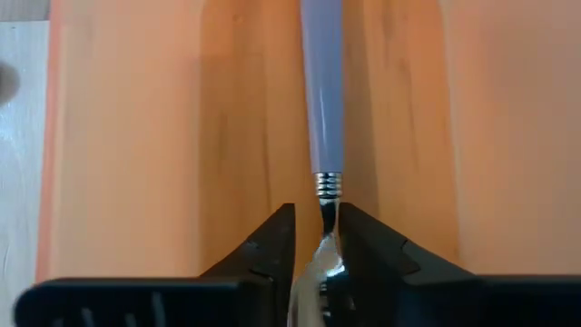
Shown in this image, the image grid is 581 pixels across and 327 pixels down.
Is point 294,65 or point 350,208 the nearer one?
point 350,208

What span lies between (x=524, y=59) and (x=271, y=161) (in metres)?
0.119

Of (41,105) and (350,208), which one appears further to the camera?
(41,105)

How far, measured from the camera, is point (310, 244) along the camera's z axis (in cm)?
11.4

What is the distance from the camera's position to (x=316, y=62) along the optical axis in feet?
0.353

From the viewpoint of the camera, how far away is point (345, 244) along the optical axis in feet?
0.307

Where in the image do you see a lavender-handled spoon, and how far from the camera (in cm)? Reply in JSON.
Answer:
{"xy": [322, 101], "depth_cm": 10.6}

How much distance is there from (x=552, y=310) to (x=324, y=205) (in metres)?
0.071

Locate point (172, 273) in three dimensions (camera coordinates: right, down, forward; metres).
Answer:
(-0.047, 0.043, 0.115)

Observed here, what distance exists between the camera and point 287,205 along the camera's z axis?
0.102 m

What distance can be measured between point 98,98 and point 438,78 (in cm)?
14.4

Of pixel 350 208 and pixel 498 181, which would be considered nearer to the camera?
pixel 350 208

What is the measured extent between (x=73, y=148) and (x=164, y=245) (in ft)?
0.179

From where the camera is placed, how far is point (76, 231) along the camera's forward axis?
11.6 centimetres

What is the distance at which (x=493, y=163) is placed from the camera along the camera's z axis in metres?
0.123

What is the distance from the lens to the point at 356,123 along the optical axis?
0.123 m

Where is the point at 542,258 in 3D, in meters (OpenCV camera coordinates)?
(0.103, 0.038, 0.120)

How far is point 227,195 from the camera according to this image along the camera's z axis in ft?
0.390
